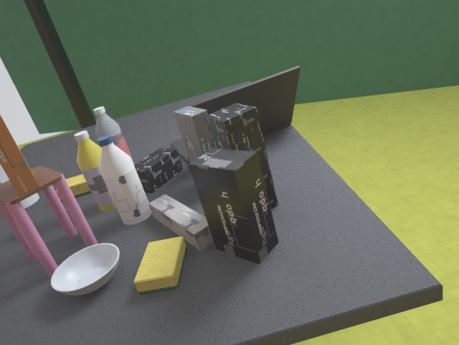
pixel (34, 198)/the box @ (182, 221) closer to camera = box @ (182, 221)
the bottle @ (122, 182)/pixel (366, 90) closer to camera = bottle @ (122, 182)
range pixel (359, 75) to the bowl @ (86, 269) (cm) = 319.6
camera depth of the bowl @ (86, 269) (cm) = 69.7
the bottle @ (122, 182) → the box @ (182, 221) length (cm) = 16.8
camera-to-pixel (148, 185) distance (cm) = 92.2
